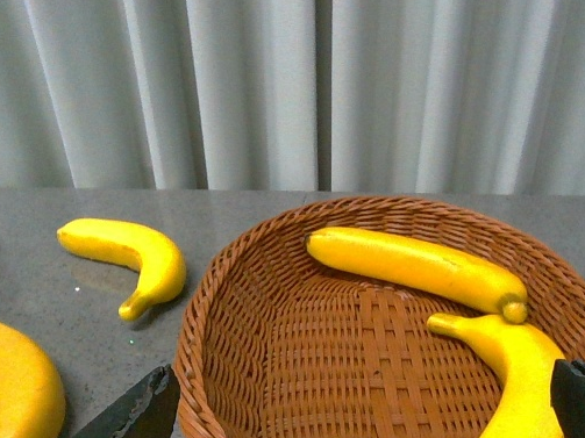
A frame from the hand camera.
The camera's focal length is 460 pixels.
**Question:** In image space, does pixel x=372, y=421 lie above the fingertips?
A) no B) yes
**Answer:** A

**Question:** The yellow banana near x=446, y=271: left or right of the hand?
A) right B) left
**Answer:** A

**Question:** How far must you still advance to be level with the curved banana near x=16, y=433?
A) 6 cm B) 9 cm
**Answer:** B

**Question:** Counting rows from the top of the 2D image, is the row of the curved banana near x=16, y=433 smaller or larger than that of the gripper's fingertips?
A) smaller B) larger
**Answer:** B

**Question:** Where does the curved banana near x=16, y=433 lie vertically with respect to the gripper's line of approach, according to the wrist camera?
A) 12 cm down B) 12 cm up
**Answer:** A

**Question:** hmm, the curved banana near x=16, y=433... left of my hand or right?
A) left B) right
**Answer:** A

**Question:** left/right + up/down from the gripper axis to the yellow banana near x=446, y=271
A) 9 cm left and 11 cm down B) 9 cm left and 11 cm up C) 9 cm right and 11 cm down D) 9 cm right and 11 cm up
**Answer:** C

